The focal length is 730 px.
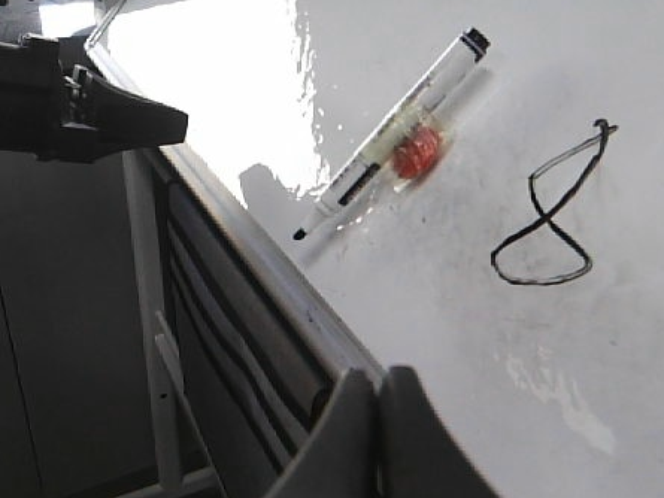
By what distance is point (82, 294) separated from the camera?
1119 millimetres

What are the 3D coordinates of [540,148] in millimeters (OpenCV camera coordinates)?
(92, -45, 317)

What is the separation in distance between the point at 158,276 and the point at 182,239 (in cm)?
29.4

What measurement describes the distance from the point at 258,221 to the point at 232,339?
201mm

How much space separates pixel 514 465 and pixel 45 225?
928 mm

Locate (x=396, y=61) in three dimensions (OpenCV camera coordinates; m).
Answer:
(0.038, -0.111, 0.427)

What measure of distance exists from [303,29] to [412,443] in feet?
1.57

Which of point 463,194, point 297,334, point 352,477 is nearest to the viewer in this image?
point 352,477

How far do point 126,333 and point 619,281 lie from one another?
3.298ft

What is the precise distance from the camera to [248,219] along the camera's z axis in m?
0.47

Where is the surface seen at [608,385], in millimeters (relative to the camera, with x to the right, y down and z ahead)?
(95, 47, 249)

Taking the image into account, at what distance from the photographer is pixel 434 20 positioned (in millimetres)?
415

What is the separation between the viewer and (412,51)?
16.48 inches

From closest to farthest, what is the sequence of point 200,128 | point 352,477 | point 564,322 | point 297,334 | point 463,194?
point 352,477
point 564,322
point 463,194
point 297,334
point 200,128

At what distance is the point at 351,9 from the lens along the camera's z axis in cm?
49.0

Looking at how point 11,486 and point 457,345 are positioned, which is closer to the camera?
point 457,345

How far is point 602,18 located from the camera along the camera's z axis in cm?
32.4

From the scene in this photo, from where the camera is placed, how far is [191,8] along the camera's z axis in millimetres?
713

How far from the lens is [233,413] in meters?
0.68

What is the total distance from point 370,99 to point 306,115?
0.06 metres

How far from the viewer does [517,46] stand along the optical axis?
0.36m

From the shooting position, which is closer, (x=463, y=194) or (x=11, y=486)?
(x=463, y=194)

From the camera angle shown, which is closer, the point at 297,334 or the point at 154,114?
the point at 297,334
